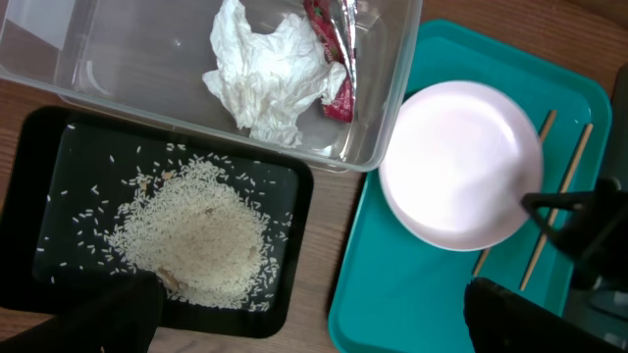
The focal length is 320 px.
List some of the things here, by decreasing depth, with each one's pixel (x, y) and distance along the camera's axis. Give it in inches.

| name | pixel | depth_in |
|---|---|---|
| wooden chopstick | [550, 119] | 16.5 |
| teal tray | [396, 291] | 15.2 |
| pile of white rice | [187, 227] | 13.5 |
| clear plastic container | [145, 61] | 13.1 |
| red wrapper | [345, 91] | 12.8 |
| crumpled white tissue | [265, 82] | 12.8 |
| black tray | [66, 161] | 12.6 |

